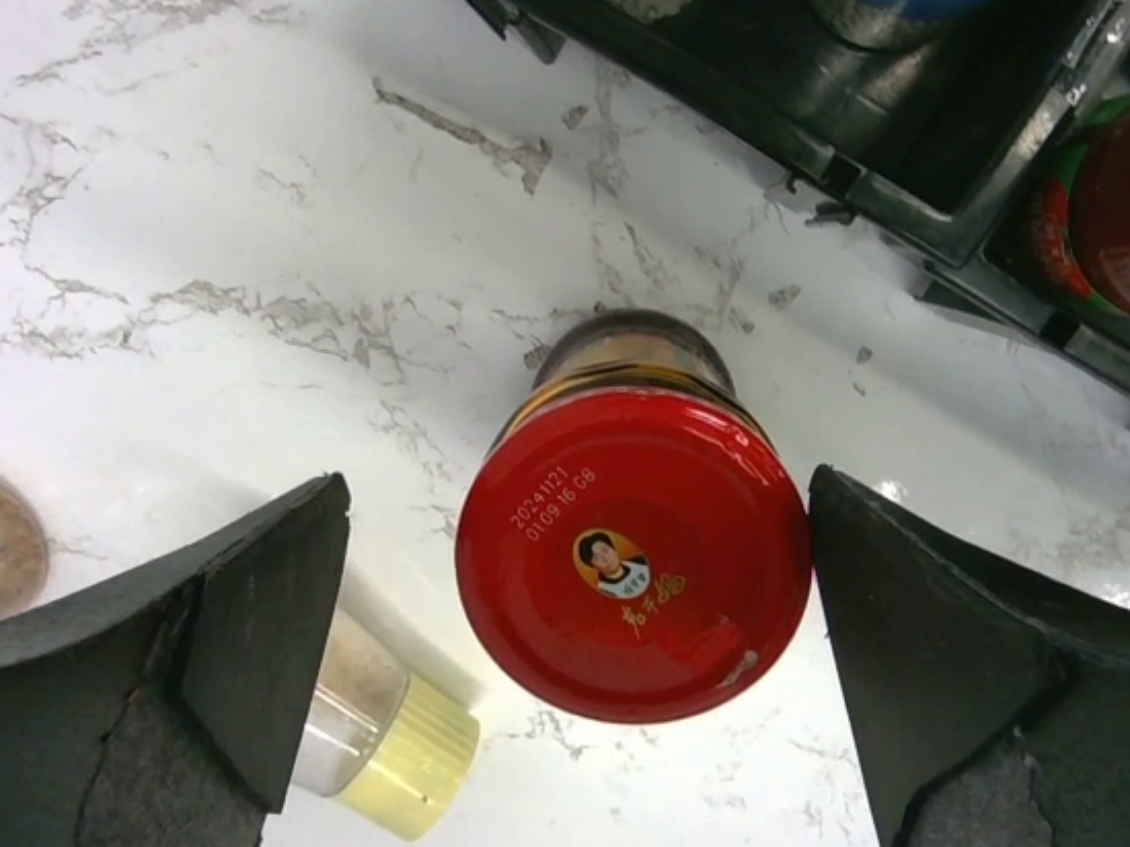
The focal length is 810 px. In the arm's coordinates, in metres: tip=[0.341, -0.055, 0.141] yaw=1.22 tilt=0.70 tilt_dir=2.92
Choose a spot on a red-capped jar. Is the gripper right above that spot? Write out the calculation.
Red-capped jar: at (635, 545)
Where the gripper would land: (576, 490)
Offset right in the image ~ 0.011 m
Offset up in the image ~ -0.007 m
Image right, in the arm's axes = (cos(yaw), sin(yaw)) = (cos(1.22), sin(1.22)) = (0.344, 0.939)
Image up, in the arm's axes = (-sin(yaw), cos(yaw)) = (-0.939, 0.344)
Move = offset right * image right + offset up * image up = 0.011 * (0.344, 0.939) + (-0.007) * (-0.939, 0.344) = (0.010, 0.008) m
Goal = tip + move = (0.341, -0.055) + (0.010, 0.008) = (0.351, -0.047) m
Length of the move = sqrt(0.010**2 + 0.008**2) = 0.013 m
Lined up (within 0.02 m)? 0.013 < 0.02, so yes
